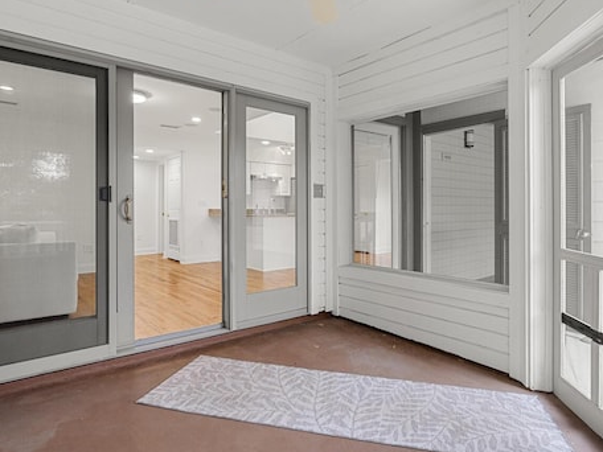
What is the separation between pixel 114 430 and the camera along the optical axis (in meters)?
2.11

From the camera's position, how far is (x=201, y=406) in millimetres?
2335

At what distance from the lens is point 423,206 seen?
367 cm

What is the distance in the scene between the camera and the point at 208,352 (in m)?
3.20

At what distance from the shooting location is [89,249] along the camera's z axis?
2.93m

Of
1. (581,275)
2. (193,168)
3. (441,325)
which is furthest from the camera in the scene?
(193,168)

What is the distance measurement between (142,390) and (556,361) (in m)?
2.61

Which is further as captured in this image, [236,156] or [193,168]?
[193,168]

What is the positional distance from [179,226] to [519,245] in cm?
674

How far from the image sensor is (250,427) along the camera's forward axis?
83.0 inches

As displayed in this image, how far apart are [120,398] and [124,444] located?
523 millimetres

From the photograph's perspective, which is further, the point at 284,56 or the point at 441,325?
the point at 284,56

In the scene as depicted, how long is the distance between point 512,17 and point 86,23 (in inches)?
117

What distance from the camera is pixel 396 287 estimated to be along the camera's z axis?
3488 mm

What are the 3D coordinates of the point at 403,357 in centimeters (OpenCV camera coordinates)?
(81, 102, 301)

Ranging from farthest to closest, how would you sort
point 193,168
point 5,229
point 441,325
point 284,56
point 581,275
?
point 193,168 > point 284,56 > point 441,325 > point 5,229 > point 581,275

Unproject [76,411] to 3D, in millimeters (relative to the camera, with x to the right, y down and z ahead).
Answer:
(-1258, 1038, 2309)

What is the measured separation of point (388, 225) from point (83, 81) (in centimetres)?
291

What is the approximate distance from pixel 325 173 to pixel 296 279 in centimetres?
118

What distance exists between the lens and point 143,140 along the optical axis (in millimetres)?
7535

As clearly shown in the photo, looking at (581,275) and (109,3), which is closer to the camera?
(581,275)

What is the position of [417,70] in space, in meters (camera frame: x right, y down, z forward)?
(1.00, -1.33, 3.15)

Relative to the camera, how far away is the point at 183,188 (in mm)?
7798
